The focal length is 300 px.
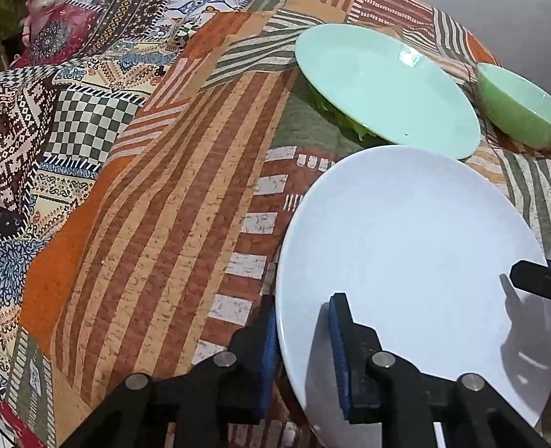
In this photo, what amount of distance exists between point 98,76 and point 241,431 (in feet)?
1.513

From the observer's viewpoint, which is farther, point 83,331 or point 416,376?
point 83,331

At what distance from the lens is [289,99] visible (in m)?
0.208

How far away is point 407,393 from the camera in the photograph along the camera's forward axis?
59 mm

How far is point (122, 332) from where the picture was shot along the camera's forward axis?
13.4 centimetres

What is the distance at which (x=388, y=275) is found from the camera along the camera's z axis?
138mm

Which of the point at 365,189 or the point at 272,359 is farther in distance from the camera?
the point at 365,189

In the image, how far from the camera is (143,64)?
359 mm

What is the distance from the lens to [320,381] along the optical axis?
0.099 meters

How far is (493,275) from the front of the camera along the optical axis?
0.478ft

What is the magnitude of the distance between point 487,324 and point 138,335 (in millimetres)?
195

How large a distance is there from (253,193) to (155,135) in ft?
0.474

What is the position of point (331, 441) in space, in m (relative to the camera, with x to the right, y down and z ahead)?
(0.018, 0.080, 0.085)

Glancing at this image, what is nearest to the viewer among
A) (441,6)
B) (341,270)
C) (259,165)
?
(341,270)

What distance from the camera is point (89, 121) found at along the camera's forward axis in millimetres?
316

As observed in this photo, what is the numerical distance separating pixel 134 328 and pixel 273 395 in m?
0.080

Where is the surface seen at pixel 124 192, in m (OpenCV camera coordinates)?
(-0.111, -0.023, 0.194)

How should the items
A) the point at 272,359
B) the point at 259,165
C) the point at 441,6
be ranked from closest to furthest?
the point at 272,359 → the point at 259,165 → the point at 441,6

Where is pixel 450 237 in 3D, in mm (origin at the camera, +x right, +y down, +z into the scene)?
(103, 8, 152)

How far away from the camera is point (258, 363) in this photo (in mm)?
79

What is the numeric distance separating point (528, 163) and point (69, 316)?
1.300ft

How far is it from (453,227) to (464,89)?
22.5 cm

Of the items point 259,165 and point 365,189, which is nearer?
point 365,189
